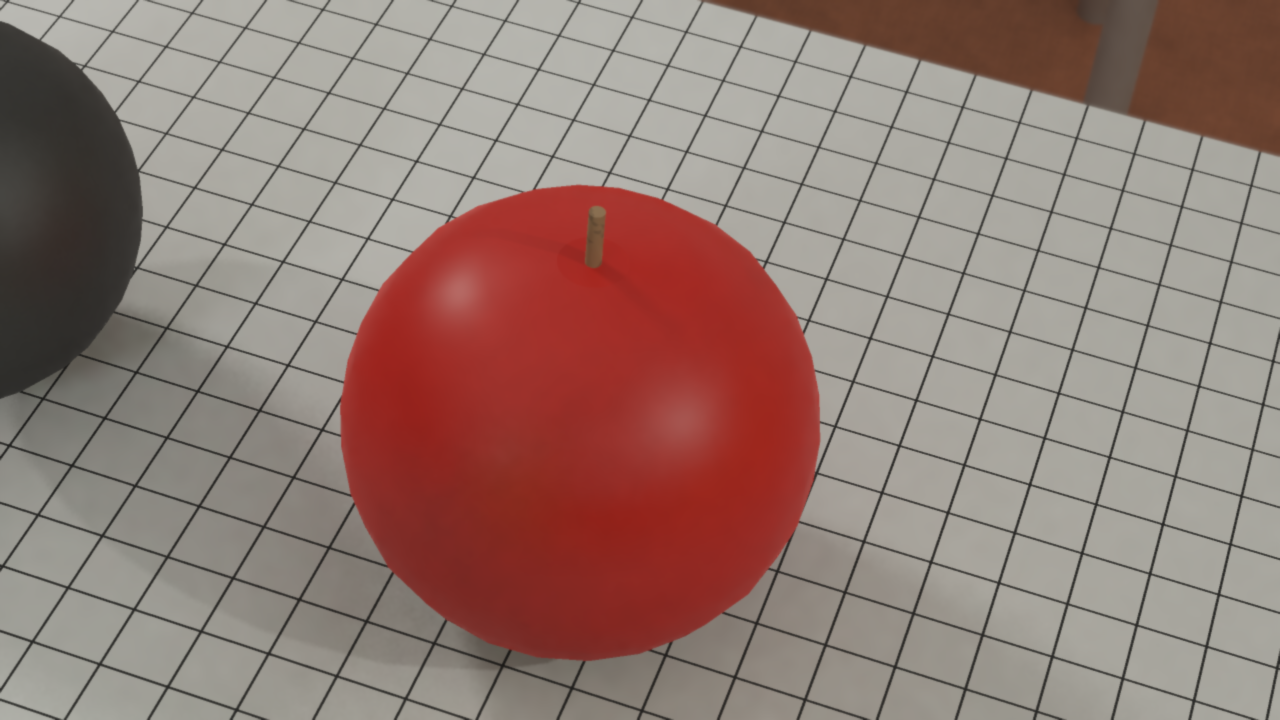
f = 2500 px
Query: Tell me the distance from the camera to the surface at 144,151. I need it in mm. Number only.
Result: 486
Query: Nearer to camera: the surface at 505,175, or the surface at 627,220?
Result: surface at 627,220
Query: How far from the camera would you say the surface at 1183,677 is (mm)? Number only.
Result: 414
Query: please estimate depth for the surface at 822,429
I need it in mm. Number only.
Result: 447
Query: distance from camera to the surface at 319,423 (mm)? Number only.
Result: 440
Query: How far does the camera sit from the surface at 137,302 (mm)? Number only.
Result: 457
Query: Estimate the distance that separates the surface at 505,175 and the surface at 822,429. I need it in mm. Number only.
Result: 87
